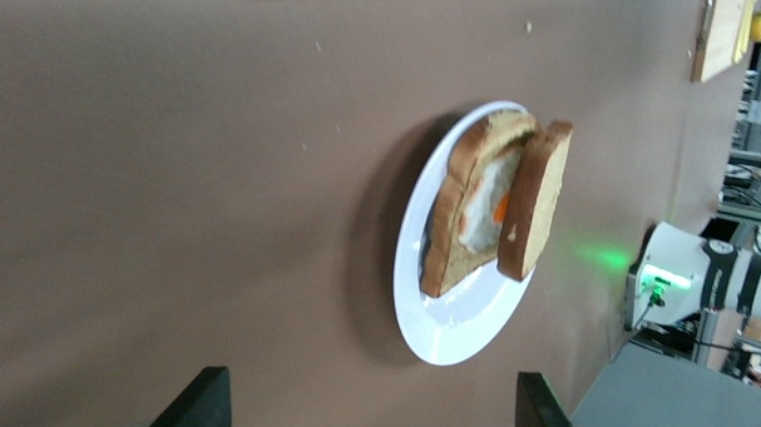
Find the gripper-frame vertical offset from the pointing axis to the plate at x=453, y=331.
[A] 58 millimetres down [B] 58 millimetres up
A
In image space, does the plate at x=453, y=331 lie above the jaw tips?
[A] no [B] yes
B
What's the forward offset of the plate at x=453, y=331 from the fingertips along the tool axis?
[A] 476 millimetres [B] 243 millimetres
B
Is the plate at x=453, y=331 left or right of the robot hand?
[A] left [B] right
B
